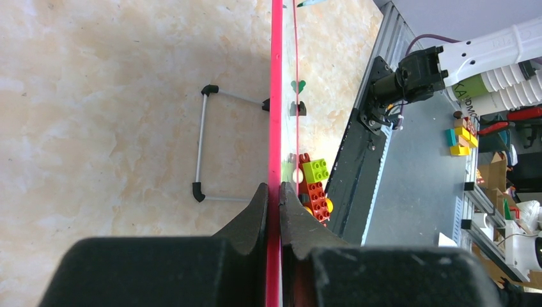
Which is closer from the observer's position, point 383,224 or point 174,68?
point 174,68

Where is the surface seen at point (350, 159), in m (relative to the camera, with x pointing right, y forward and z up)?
(0.146, 0.538, -0.012)

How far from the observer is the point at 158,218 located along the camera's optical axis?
317 mm

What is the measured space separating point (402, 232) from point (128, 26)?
62.2 centimetres

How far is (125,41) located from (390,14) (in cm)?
68.2

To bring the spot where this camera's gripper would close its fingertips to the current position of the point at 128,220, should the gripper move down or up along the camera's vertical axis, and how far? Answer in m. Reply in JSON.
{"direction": "down", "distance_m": 0.054}

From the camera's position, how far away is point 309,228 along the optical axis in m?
0.086

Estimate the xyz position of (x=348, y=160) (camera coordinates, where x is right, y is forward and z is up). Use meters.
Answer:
(0.141, 0.535, -0.013)

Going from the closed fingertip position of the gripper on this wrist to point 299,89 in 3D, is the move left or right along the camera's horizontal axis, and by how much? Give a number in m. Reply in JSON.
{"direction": "right", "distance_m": 0.041}

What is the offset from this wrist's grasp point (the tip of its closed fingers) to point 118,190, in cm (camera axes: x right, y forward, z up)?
(-17.1, 14.9, -2.1)

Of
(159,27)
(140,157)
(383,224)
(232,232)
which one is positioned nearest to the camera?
(232,232)

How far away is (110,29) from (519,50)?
1.935ft

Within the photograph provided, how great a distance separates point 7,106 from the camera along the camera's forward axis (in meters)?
0.255

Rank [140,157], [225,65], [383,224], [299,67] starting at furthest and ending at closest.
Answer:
1. [383,224]
2. [299,67]
3. [225,65]
4. [140,157]

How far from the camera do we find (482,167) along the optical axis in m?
2.825

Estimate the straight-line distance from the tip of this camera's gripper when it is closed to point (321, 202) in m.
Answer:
0.304

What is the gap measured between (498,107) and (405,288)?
1.031 meters

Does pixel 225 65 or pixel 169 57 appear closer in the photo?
pixel 169 57

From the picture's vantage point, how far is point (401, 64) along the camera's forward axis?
1.758 ft

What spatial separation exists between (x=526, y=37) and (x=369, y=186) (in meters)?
0.346

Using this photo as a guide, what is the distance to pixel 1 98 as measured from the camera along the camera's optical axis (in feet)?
0.833

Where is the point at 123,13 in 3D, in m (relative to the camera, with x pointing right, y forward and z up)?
(-0.183, 0.330, 0.169)

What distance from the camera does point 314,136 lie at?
493 millimetres

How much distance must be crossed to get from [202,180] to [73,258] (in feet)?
1.086

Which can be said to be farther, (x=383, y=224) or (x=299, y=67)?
(x=383, y=224)

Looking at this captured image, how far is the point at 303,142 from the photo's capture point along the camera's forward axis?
0.474m

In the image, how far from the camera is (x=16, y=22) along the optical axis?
26.9 cm
